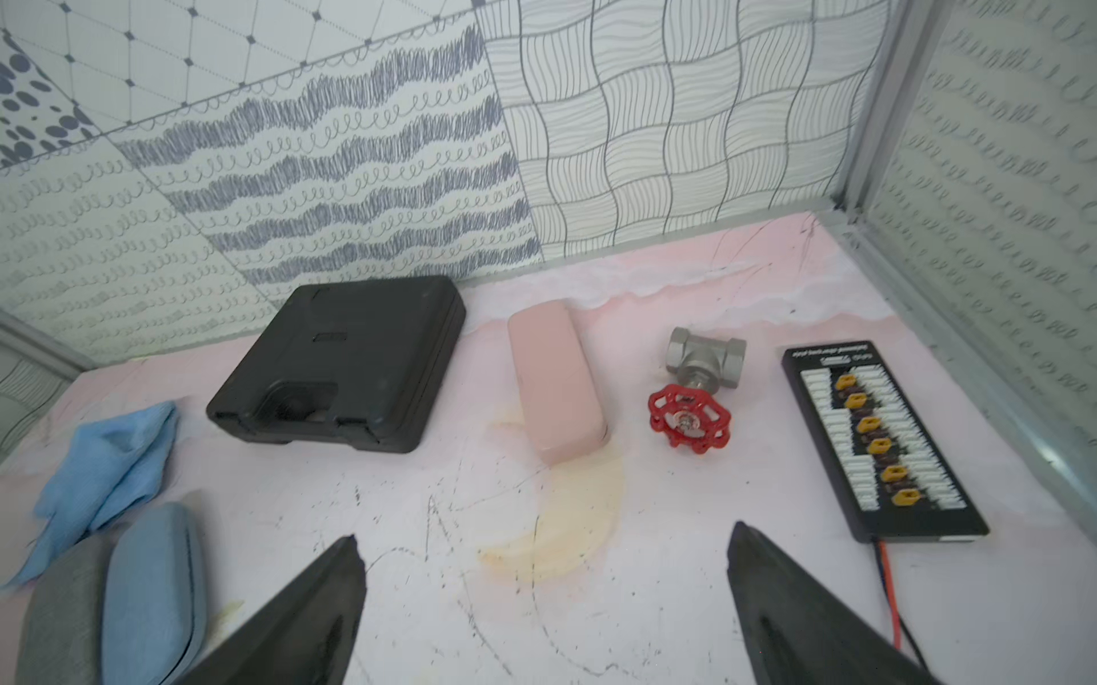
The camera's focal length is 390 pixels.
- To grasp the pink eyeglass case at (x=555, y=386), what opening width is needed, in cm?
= 6.9
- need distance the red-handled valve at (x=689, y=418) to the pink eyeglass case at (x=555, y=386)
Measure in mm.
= 121
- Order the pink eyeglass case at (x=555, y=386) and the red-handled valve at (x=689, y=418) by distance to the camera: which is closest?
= red-handled valve
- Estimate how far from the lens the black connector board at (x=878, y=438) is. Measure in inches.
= 11.0
